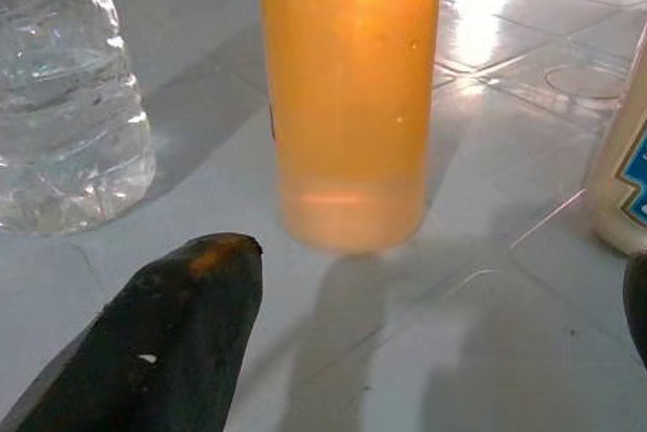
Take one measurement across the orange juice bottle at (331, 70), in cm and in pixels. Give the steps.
True size ≈ 4.8 cm
Endpoints: (268, 70), (432, 70)
Size in the image = 432 - 268 = 164 px
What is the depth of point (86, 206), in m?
0.197
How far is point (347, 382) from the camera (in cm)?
15.3
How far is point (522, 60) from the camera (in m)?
0.368
